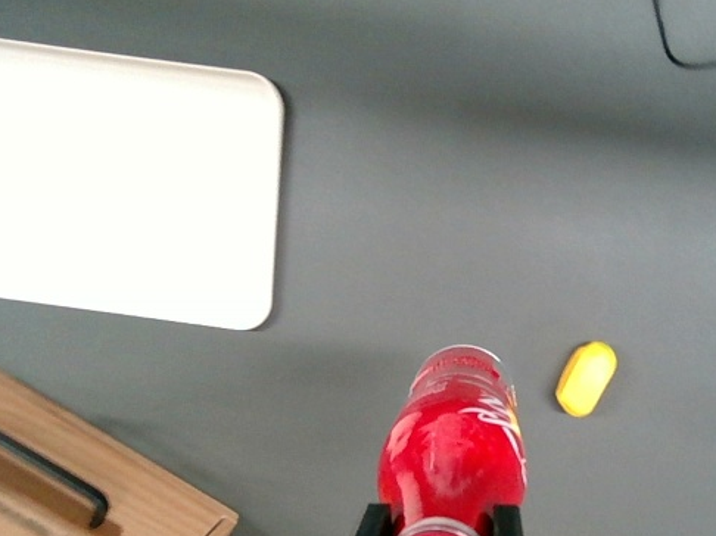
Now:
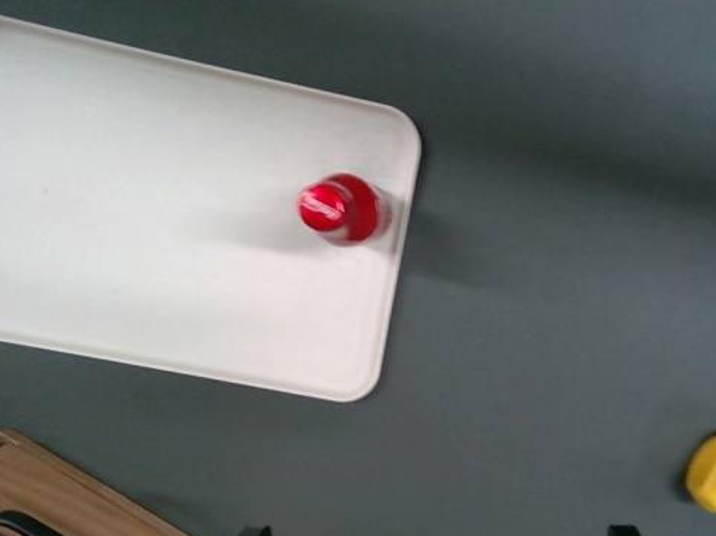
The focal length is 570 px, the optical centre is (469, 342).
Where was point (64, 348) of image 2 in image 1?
[24, 298]
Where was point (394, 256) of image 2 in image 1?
[271, 203]
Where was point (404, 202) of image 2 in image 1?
[276, 154]
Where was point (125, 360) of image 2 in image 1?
[71, 305]
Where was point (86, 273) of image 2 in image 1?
[33, 235]
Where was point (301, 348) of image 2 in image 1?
[207, 286]
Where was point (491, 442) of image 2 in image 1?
[376, 361]
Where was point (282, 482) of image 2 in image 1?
[205, 403]
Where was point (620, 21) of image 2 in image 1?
out of view
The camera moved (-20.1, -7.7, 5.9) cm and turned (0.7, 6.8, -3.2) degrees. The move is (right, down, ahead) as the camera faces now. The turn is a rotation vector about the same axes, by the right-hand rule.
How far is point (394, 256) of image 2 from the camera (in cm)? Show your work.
Match in image 1: (271, 203)
Lens distortion: small
With the camera's turn undone = (271, 203) rotated by (-0.7, -6.8, 3.2) degrees = (201, 190)
Disparity in x = 201 - 394 = -193 px
Pixels from centre = 201 - 469 = -268 px
Depth = (focal length * move right - pixels from centre * move ahead) / disparity = (570 * (-20.1) - (-268) * 5.9) / (-193) = (-11457 - (-1581.2)) / (-193) = -9875.8 / (-193) = 51.2 cm
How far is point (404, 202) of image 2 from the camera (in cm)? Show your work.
Match in image 1: (276, 154)
Lens distortion: small
With the camera's turn undone = (276, 154) rotated by (-0.7, -6.8, 3.2) degrees = (209, 140)
Disparity in x = 209 - 404 = -195 px
Pixels from centre = 209 - 469 = -260 px
Depth = (focal length * move right - pixels from centre * move ahead) / disparity = (570 * (-20.1) - (-260) * 5.9) / (-195) = (-11457 - (-1534)) / (-195) = -9923 / (-195) = 50.9 cm
